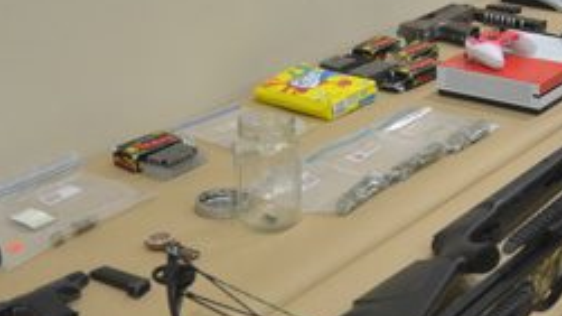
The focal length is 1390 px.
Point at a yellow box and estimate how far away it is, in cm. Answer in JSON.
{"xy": [316, 93], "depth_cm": 236.3}
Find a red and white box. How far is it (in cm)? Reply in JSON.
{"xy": [525, 75], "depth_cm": 239.0}
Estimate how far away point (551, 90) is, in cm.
239.2
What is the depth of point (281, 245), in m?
1.936
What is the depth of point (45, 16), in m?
2.094
